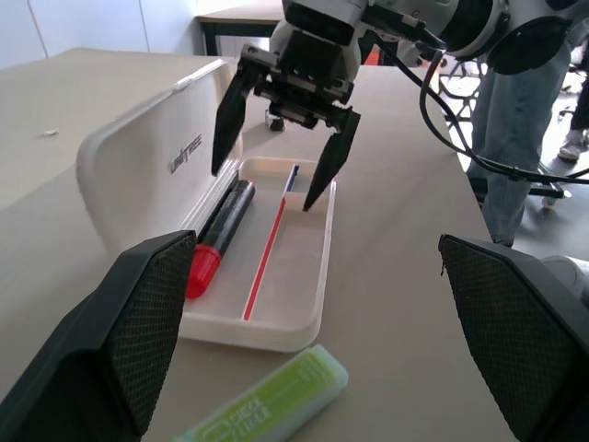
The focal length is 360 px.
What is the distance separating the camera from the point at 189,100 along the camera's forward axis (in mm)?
229

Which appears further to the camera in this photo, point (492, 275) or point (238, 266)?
point (238, 266)

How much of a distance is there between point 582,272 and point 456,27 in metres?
0.252

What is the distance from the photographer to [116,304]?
62mm

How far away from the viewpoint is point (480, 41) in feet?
0.996

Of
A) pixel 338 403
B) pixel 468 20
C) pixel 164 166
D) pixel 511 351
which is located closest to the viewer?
pixel 511 351

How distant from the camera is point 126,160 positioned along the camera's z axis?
0.174 metres

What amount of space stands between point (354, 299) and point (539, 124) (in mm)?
1240

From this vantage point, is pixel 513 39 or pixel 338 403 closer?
pixel 338 403

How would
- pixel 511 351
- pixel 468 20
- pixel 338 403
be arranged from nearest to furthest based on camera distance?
pixel 511 351 < pixel 338 403 < pixel 468 20

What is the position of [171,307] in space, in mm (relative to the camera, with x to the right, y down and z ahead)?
(-28, 19, 83)

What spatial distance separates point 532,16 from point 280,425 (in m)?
0.349

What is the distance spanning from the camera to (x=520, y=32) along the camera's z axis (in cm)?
29.8

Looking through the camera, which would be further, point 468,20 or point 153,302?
point 468,20

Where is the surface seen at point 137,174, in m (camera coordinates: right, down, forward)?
(-0.079, -0.024, 0.186)

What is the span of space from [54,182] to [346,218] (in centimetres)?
26.1

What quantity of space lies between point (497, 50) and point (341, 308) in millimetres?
269

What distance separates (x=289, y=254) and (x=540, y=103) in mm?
1199

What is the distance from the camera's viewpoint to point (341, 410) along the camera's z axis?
6.25 inches

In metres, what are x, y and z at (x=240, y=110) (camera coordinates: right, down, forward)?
(-0.035, -0.074, 0.242)

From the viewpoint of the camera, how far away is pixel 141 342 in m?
0.067

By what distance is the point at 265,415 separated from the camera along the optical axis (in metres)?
0.148

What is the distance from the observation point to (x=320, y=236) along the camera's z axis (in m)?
0.265
